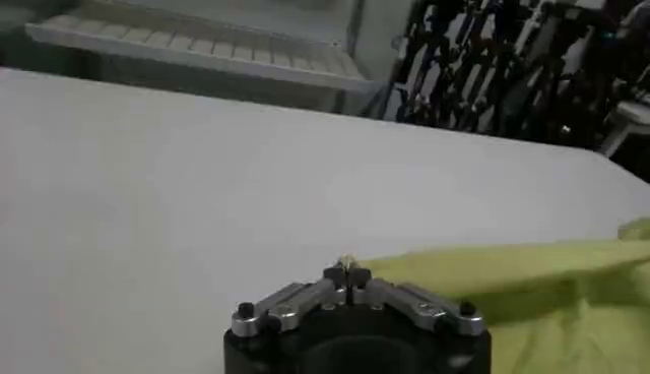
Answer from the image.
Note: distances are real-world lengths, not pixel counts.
- Please determine how far apart the spot at (11, 121) and the spot at (82, 110) are.
- Roughly 0.072m
- How far back from the lens is the spot at (82, 110)?
- Roughly 0.436m
- The spot at (140, 272) further away than the spot at (235, 23)?
- No
- need distance the spot at (520, 41) to the spot at (95, 279)
- Roughly 1.725m
- Can you estimate how far the spot at (140, 272) is from the spot at (235, 23)?
- Roughly 1.180m
- Depth check: which is nearer the camera, the spot at (421, 76) or the spot at (11, 121)?
- The spot at (11, 121)
